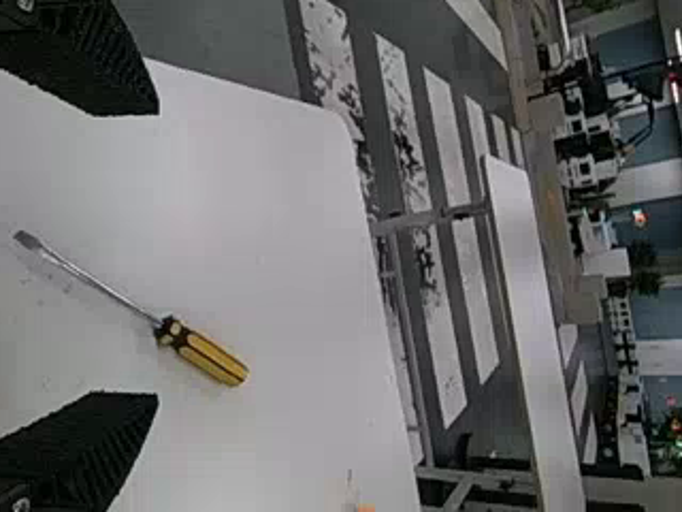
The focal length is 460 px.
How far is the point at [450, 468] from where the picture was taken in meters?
2.51
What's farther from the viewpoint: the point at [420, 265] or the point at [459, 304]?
point at [459, 304]
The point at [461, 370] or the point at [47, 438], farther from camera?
point at [461, 370]
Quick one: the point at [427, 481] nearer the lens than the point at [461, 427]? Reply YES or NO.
YES.
